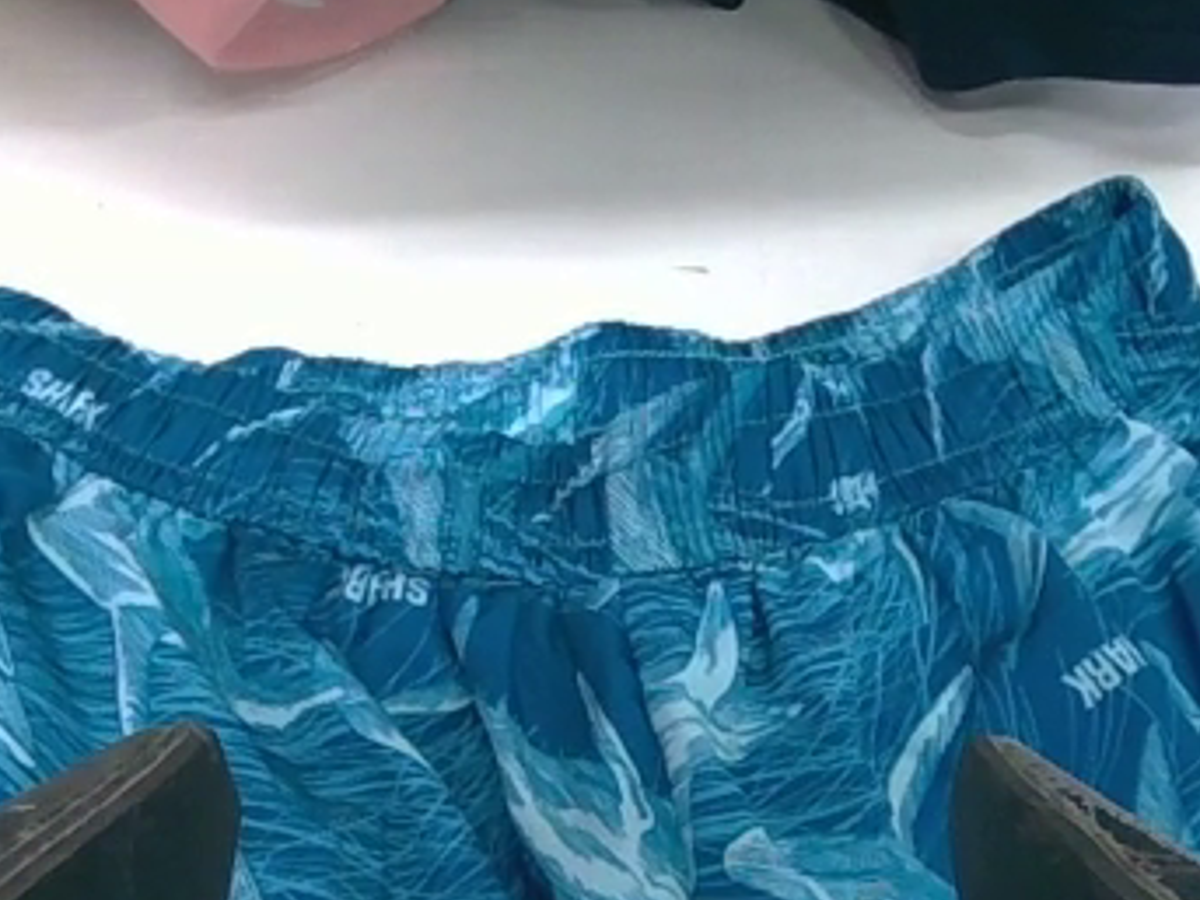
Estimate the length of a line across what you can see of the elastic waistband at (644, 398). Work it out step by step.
Actual span ≈ 27.4 cm
Opposite edges: (68, 454), (1193, 346)
Apparent span = √((1193 − 68)² + (454 − 346)²) = 1130 px
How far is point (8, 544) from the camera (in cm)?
28.9
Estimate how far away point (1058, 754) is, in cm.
31.4
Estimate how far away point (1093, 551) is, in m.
0.359
